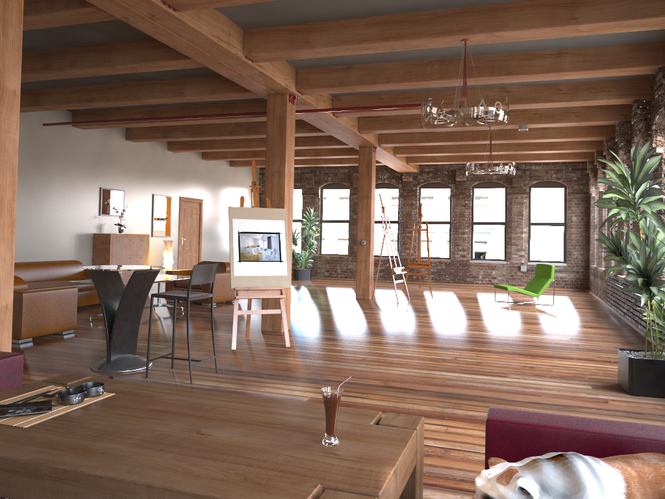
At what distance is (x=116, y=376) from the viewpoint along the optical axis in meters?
4.95

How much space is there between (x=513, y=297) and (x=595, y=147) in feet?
11.7

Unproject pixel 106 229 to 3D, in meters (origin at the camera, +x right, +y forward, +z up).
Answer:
(-4.43, 11.26, -0.12)

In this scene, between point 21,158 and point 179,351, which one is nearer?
point 179,351

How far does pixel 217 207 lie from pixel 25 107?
22.5 feet

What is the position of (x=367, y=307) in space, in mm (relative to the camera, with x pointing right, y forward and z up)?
(618, 10230, -1506)

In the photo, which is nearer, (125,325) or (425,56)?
(125,325)

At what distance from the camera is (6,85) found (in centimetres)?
342

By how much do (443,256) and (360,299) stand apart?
5.26 meters

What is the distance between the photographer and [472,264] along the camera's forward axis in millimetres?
15646

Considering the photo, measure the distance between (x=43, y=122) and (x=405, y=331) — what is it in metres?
6.99

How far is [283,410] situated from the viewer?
89.5 inches

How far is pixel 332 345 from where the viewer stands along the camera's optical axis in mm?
6598

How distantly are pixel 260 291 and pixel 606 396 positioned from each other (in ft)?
11.8

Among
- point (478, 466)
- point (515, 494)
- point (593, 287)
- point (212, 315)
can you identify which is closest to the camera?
point (515, 494)

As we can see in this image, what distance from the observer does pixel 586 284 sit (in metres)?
14.7

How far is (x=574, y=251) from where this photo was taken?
14.8m

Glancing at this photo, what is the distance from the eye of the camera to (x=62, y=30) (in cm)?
616

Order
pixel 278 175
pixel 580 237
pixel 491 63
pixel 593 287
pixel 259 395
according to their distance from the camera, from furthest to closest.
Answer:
pixel 580 237, pixel 593 287, pixel 278 175, pixel 491 63, pixel 259 395

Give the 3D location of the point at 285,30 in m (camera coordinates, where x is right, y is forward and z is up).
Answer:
(-0.48, 5.87, 1.96)

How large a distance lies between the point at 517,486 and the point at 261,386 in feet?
11.1

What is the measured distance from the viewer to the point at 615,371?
5584 millimetres

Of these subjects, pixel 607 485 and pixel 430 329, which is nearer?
pixel 607 485
